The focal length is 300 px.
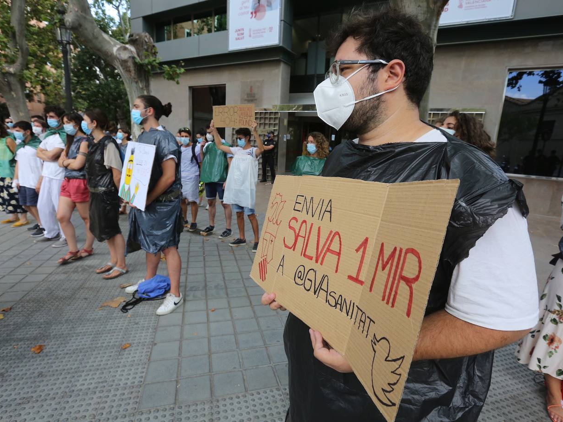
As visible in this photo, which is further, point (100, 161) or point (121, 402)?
point (100, 161)

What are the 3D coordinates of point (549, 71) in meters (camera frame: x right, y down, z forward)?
(7.34, -3.82, 7.90)

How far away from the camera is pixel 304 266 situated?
3.51 feet

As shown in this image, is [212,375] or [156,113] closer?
[212,375]

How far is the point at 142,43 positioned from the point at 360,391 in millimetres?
7032

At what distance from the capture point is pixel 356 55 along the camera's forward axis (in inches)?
45.4

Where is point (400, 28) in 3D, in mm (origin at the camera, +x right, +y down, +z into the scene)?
(439, -670, 1081)

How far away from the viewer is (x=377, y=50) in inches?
42.9

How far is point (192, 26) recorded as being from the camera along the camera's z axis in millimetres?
15211

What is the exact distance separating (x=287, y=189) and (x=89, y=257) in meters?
4.69

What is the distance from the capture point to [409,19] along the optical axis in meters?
1.12

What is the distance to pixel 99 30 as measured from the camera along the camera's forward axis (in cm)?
596

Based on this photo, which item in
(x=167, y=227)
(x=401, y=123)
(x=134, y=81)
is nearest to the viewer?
(x=401, y=123)

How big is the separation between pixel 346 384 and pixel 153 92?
1878 cm

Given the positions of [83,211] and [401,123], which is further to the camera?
[83,211]

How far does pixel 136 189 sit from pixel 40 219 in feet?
13.1

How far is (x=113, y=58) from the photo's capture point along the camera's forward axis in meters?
5.96

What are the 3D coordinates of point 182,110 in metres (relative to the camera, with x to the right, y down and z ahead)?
(-5.04, -5.13, 15.56)

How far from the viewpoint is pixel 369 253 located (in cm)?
83

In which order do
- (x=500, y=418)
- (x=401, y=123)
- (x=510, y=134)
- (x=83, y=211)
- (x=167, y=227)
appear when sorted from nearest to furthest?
1. (x=401, y=123)
2. (x=500, y=418)
3. (x=167, y=227)
4. (x=83, y=211)
5. (x=510, y=134)

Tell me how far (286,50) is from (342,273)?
43.2 ft

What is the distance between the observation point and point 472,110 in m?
8.69

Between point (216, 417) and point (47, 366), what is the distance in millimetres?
1538
